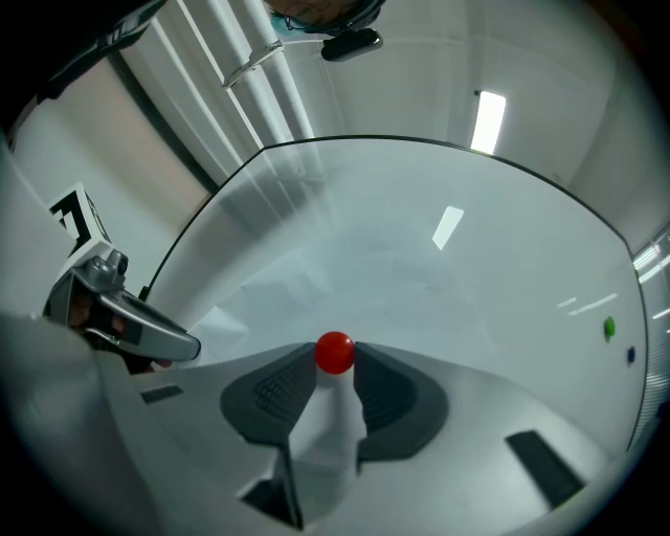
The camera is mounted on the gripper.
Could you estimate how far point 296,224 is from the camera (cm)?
roughly 20.6 centimeters
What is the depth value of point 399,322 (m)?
roughly 0.120 meters
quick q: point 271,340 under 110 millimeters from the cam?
no
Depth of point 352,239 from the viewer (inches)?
roughly 6.8 inches
